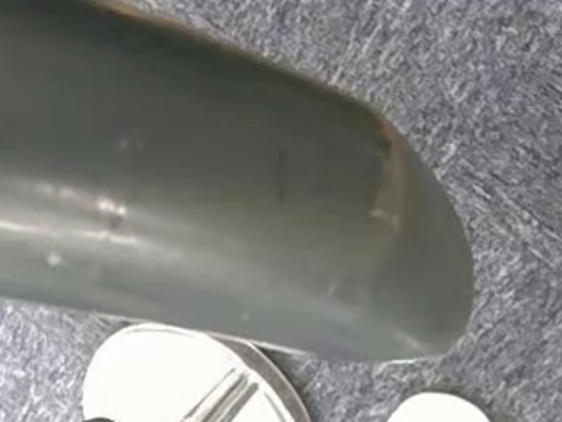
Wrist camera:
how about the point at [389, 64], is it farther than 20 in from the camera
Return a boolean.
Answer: true
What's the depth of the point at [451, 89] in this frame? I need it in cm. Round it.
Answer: approximately 78 cm
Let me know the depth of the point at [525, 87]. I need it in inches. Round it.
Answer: approximately 29 in
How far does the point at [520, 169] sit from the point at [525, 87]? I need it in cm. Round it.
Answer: approximately 8 cm
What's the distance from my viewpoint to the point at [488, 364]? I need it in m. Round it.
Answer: approximately 0.85 m
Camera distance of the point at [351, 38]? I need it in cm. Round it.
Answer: approximately 80 cm
